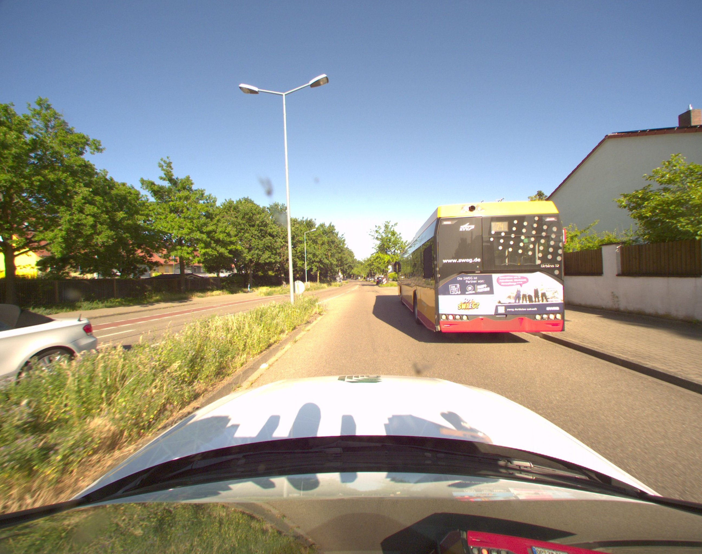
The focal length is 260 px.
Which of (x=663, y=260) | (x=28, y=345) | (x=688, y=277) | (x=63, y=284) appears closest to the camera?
(x=28, y=345)

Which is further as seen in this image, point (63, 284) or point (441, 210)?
point (63, 284)

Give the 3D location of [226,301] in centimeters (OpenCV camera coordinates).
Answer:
(-1189, 236, 2412)

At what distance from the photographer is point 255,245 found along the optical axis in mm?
36797

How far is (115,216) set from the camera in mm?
16052

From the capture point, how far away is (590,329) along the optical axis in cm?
647

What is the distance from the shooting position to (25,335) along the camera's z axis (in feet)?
12.4

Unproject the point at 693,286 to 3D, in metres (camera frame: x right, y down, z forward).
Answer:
(8.17, 0.27, 6.36)

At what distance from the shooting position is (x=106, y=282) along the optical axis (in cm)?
2133

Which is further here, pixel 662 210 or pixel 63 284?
pixel 63 284

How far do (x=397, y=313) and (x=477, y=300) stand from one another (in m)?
5.95

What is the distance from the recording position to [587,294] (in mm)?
9454

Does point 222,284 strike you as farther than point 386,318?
Yes

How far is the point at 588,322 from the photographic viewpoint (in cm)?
707

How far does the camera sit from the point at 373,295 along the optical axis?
21858 mm

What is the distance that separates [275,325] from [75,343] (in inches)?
130

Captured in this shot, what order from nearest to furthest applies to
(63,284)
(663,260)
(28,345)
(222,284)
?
(28,345)
(663,260)
(63,284)
(222,284)

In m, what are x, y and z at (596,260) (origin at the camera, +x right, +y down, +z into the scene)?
(8.39, -0.51, 9.16)

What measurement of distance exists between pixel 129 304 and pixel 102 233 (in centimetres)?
909

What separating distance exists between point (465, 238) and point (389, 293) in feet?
64.1

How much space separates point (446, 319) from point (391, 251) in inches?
1561

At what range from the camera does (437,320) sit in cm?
539

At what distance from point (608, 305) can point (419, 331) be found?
6.68m
